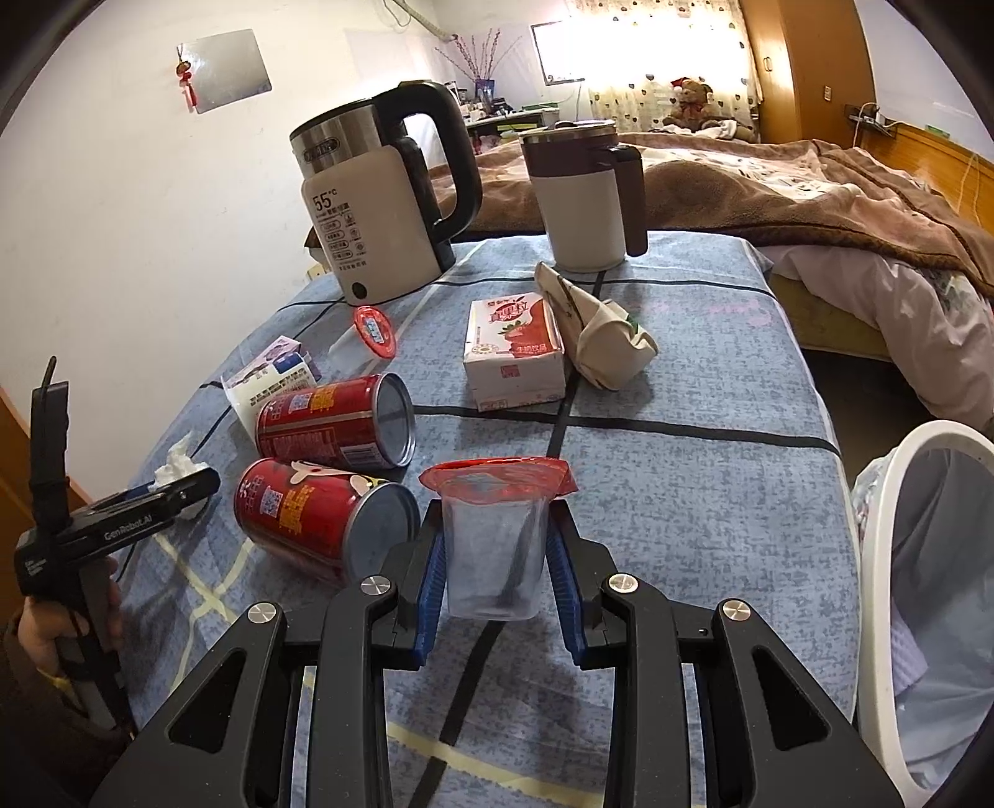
In the camera view, does sliding the kettle away from the lidded white mug mean moving it right or left?
Left

After a quarter turn clockwise of the image, which of the red lid or the lidded white mug lies closer to the right edge?
The lidded white mug

If you nudge a selection box from the kettle to the lidded white mug on this image using arrow keys, do you press left or right?
Right

